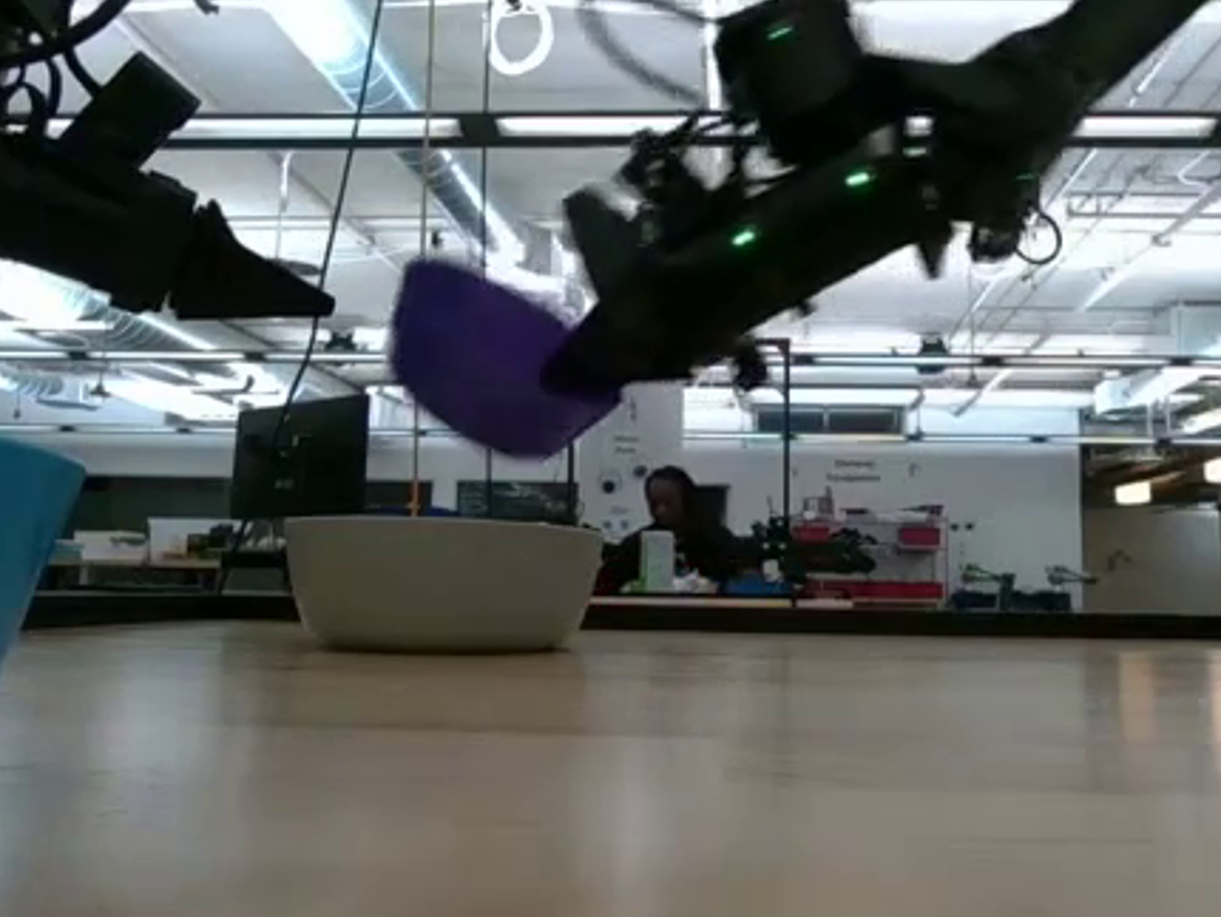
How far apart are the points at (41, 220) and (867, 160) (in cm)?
37.6
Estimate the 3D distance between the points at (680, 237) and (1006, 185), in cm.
15.4
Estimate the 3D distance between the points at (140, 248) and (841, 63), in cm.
31.9
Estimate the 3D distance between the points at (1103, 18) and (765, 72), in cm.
15.4
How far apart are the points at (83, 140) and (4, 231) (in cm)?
5.4
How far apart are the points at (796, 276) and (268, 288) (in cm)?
26.5
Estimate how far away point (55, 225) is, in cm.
42.3
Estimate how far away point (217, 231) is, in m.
0.441
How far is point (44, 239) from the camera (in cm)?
42.5
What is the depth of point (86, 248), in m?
0.432
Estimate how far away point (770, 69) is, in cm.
43.9
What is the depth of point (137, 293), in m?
0.391
